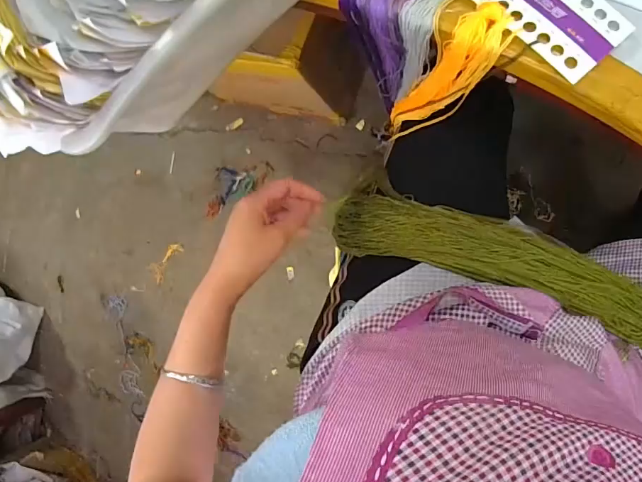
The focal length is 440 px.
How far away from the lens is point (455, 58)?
32.8cm

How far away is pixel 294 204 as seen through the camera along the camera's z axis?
0.47 m

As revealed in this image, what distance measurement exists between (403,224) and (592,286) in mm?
197

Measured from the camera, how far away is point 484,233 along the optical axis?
0.41 m

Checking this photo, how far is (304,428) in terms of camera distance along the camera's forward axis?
0.699 ft

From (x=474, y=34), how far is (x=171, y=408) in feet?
1.30

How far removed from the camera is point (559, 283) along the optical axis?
0.38 m

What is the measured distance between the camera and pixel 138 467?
0.34 metres

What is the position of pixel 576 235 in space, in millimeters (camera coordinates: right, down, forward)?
(552, -29, 849)

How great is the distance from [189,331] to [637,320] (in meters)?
0.43

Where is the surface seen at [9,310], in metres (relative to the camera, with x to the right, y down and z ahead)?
(-1.004, 0.168, 1.138)

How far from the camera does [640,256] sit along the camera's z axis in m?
0.39

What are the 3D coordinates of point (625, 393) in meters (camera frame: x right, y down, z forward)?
(0.298, 0.141, 0.337)

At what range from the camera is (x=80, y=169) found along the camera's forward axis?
1.23m

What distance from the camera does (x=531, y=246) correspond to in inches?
15.29
